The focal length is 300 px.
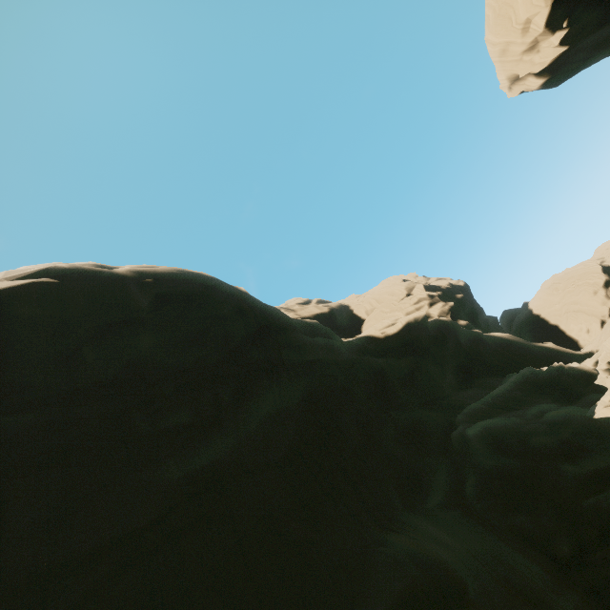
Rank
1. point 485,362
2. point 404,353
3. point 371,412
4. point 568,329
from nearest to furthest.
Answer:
1. point 371,412
2. point 404,353
3. point 485,362
4. point 568,329

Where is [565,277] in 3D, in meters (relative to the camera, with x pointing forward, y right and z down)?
(47.16, 40.30, -4.20)

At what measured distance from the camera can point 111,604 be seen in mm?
10375

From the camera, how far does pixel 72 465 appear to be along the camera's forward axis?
13.0 meters

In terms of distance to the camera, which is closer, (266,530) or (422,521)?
(266,530)

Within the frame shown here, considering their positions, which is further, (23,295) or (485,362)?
(485,362)

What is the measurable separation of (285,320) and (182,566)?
17871mm

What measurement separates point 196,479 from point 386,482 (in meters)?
10.6

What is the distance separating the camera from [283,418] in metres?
20.3

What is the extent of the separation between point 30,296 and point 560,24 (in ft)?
115

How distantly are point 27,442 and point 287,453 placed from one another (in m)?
12.8

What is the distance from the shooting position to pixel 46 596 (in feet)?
32.7

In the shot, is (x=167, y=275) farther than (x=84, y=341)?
Yes

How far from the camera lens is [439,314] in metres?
44.8

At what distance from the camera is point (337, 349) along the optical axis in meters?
26.7

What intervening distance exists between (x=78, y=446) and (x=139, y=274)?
46.0ft

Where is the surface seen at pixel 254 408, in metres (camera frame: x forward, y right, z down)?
(19.28, -3.22, 6.54)

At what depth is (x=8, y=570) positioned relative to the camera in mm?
10422

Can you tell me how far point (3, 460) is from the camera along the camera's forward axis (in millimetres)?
12242

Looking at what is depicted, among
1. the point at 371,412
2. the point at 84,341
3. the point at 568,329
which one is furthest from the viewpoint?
the point at 568,329

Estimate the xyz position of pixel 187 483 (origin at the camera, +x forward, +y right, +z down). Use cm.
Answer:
(1526, -589, 894)

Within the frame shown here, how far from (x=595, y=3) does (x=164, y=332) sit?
32.6 metres

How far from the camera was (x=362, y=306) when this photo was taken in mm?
58875
